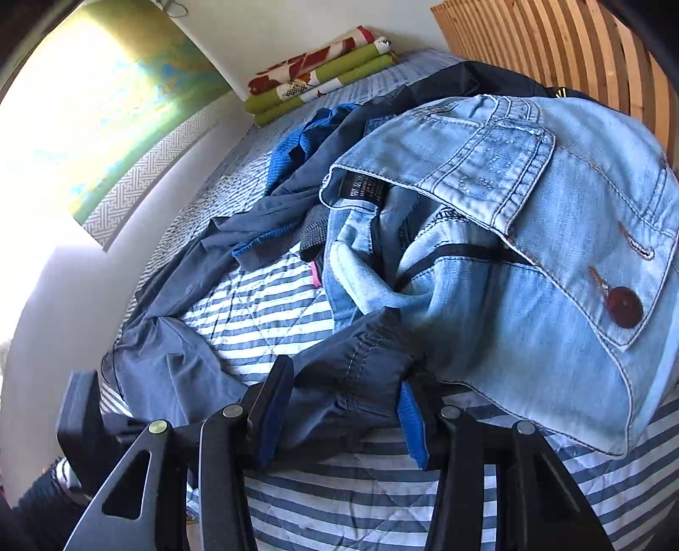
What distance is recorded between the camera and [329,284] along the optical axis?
0.722ft

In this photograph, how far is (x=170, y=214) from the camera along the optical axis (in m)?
1.005

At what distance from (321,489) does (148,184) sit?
4.047 ft

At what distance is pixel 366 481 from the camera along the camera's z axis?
0.159 m

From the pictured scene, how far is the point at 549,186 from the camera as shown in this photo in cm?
9.5

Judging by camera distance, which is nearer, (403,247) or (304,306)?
(403,247)

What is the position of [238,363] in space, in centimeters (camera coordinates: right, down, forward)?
(-12.3, 8.6, 29.4)

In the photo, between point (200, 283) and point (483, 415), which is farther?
point (200, 283)

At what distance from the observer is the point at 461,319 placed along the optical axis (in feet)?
0.432

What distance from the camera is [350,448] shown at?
0.180 metres

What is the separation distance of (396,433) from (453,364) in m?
0.072

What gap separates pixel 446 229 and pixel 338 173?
90 millimetres

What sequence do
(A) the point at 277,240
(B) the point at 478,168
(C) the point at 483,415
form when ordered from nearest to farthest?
(B) the point at 478,168
(C) the point at 483,415
(A) the point at 277,240

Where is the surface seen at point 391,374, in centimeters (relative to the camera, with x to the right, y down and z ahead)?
(2.1, 3.3, 10.2)

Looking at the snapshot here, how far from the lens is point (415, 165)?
0.472 ft

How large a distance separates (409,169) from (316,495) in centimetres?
25.1

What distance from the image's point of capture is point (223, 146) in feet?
4.391

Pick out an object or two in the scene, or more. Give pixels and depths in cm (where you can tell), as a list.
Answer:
- bright blue garment [314,131]: 32.6 cm
- slatted wooden headboard [551,51]
